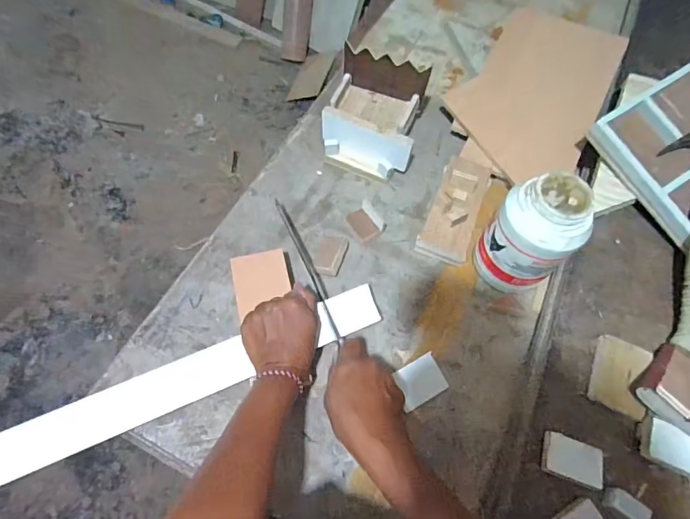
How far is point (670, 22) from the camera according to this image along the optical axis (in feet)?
3.055

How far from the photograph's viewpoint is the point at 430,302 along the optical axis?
561 millimetres

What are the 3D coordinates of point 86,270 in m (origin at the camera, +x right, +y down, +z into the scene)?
(-0.909, 0.040, 1.496)

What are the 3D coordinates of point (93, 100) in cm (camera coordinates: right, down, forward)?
(-113.8, -71.5, 192.5)

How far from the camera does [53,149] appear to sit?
1754 millimetres

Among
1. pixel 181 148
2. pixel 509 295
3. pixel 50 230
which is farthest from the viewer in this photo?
pixel 181 148

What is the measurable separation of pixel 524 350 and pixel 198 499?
0.407 m

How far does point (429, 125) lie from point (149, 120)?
1560mm

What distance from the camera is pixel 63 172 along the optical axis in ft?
5.561

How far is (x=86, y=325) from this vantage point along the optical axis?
1406 millimetres

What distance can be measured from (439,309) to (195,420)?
32.2 centimetres

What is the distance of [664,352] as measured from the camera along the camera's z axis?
472mm

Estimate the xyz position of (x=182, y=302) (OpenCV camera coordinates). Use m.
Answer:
(-0.205, 0.055, 0.538)

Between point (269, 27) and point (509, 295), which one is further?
point (269, 27)

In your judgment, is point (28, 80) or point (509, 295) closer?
point (509, 295)

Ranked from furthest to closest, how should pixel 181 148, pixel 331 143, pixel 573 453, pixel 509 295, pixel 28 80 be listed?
pixel 28 80 → pixel 181 148 → pixel 331 143 → pixel 509 295 → pixel 573 453

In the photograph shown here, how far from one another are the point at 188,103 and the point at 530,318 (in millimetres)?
1835

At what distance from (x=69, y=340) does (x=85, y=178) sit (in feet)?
2.177

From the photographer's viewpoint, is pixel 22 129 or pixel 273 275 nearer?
pixel 273 275

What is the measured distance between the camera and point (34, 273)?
1.506 metres

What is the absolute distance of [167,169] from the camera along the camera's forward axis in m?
1.726

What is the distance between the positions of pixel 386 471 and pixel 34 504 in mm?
1279

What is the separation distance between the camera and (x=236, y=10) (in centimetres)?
225.8
